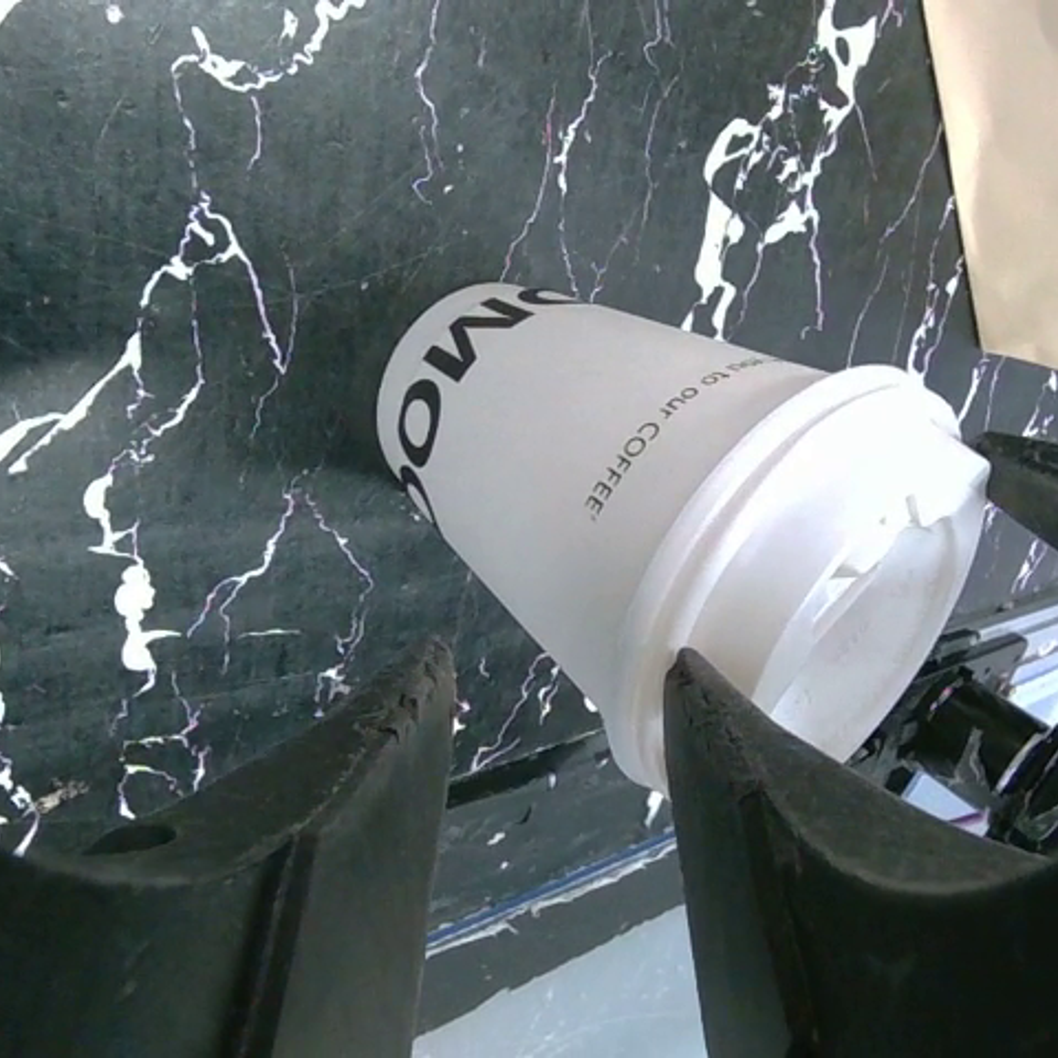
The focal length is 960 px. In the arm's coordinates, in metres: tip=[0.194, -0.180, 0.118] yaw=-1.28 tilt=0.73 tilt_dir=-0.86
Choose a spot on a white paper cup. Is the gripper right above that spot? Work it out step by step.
White paper cup: at (693, 494)
Where the gripper would land: (269, 413)
Gap right in the image ≈ 0.027 m
Gap up in the image ≈ 0.019 m (measured in the arm's xy plane; from this camera angle, the point appears below the landing spot)
Image right, in the arm's axes = (cos(yaw), sin(yaw)) = (cos(-1.28), sin(-1.28)) = (0.287, -0.958)
Image up, in the arm's axes = (-sin(yaw), cos(yaw)) = (0.958, 0.287)
Move = gap right × image right + gap up × image up = 0.027 × (0.287, -0.958) + 0.019 × (0.958, 0.287) = (0.026, -0.020) m
New position = tip + move = (0.194, -0.180) + (0.026, -0.020) = (0.220, -0.200) m
Length of the move = √(0.026² + (-0.020)²) = 0.033 m
Lined up (within 0.02 m)? 0.033 ≥ 0.02, so no
